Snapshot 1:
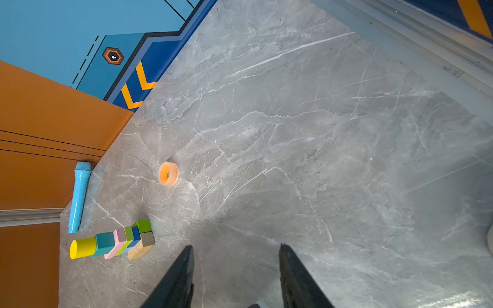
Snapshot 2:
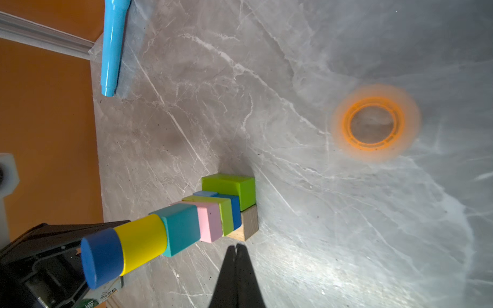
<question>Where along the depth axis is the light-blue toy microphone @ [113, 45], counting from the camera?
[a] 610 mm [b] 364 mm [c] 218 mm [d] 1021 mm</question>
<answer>b</answer>
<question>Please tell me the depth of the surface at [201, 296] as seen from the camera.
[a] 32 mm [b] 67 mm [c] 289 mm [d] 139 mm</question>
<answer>c</answer>
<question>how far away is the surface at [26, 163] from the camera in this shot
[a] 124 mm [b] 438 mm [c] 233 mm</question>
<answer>b</answer>
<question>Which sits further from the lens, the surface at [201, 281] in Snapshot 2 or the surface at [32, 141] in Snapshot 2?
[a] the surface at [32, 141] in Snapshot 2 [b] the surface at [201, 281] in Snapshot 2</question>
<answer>a</answer>
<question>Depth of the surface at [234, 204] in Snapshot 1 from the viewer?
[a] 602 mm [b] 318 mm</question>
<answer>b</answer>
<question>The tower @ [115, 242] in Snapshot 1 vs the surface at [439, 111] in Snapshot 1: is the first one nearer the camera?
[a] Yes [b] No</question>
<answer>b</answer>
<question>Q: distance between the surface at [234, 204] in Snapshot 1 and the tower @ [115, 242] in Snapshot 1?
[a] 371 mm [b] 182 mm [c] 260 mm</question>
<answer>c</answer>
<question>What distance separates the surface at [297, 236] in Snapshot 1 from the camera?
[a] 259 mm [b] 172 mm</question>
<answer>a</answer>
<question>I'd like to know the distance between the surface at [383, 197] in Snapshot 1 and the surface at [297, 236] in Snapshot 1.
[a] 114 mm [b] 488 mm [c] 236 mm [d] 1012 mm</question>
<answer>a</answer>
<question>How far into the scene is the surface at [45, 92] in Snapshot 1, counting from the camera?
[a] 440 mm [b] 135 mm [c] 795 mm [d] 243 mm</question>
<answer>a</answer>
